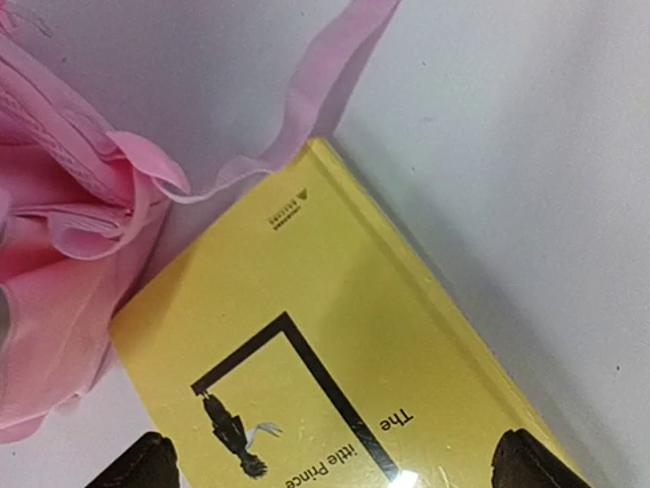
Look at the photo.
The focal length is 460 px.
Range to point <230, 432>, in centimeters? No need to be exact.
The camera is separated from point <230, 432> by 19 cm.
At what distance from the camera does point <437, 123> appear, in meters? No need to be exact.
The camera sees point <437, 123> at a depth of 0.19 m.
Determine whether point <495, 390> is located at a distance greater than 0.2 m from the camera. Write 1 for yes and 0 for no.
0
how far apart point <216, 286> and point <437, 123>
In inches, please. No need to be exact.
As the crow flies, point <216, 286> to point <437, 123> is 5 in.
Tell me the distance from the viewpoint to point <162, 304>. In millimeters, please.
Point <162, 304> lies at roughly 209 mm from the camera.
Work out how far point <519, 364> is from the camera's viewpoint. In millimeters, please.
From where the picture was taken, point <519, 364> is about 169 mm away.
